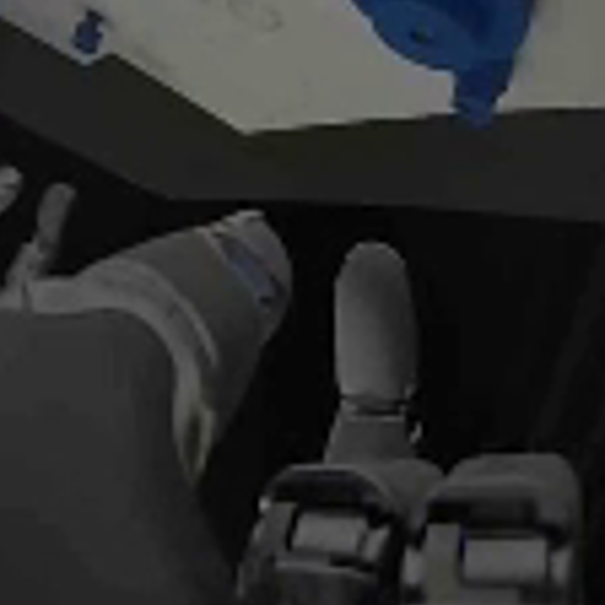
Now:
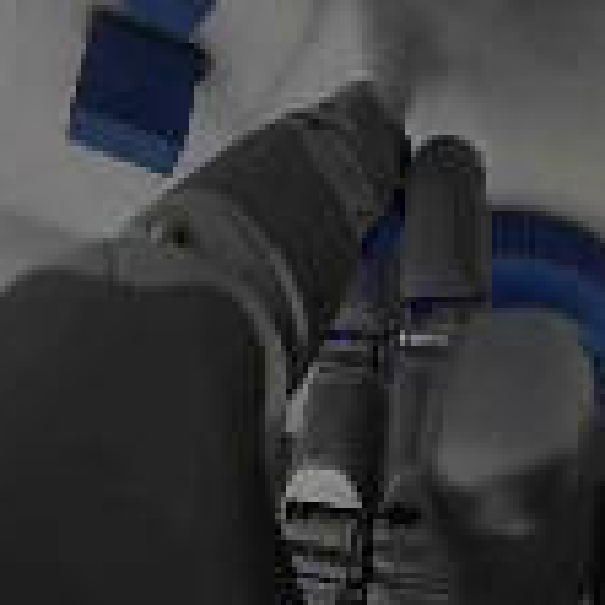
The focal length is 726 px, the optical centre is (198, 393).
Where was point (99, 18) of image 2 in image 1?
out of view
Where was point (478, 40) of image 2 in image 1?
out of view
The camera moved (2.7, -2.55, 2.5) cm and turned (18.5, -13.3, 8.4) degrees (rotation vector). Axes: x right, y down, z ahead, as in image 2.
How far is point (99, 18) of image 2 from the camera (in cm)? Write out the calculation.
Same point in image 1: out of view, so can't triangulate
Depth ≈ 12.1 cm
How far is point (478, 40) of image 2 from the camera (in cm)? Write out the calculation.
Same point in image 1: out of view, so can't triangulate
Depth ≈ 10.9 cm
